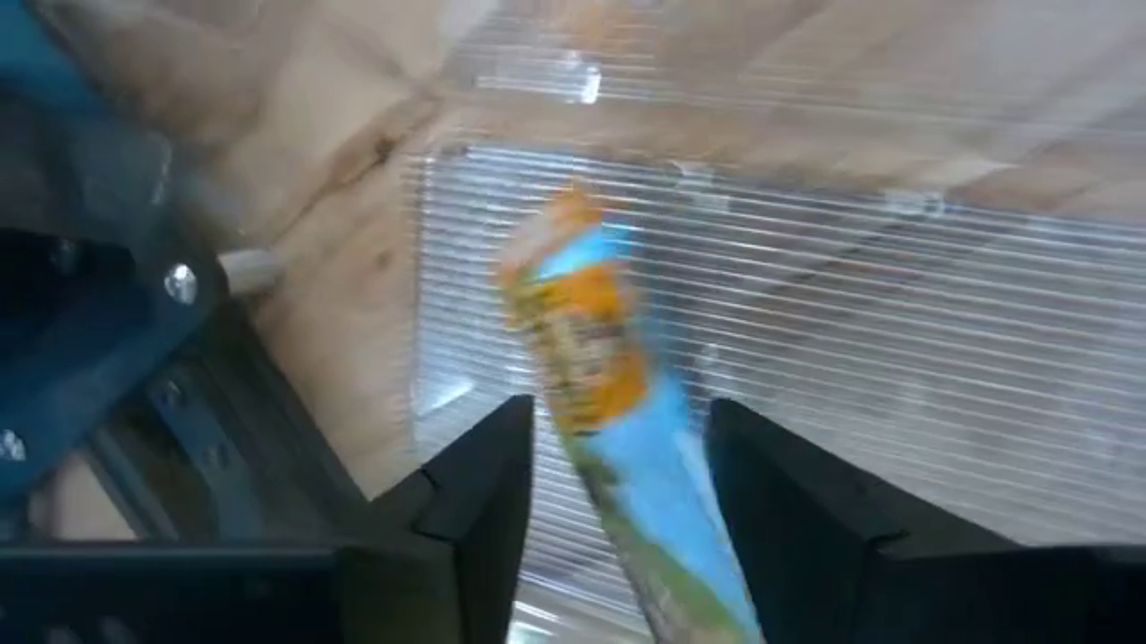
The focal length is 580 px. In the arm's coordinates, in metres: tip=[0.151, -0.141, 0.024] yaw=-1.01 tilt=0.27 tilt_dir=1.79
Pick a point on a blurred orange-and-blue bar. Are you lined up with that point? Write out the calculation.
Blurred orange-and-blue bar: pixel (591, 358)
Where the gripper would land: (655, 367)
Error right in the image ≈ -0.009 m
Error up in the image ≈ 0.010 m
Image right, in the arm's axes = (cos(yaw), sin(yaw)) = (cos(-1.01), sin(-1.01)) = (0.532, -0.847)
Image up, in the arm's axes = (-sin(yaw), cos(yaw)) = (0.847, 0.532)
Move = error right × image right + error up × image up = -0.009 × (0.532, -0.847) + 0.010 × (0.847, 0.532) = (0.004, 0.013) m
Target = tip + move = (0.151, -0.141) + (0.004, 0.013) = (0.155, -0.128) m
Length of the move = √(0.004² + 0.013²) = 0.014 m
Lined up (within 0.02 m)? 0.014 < 0.02, so yes
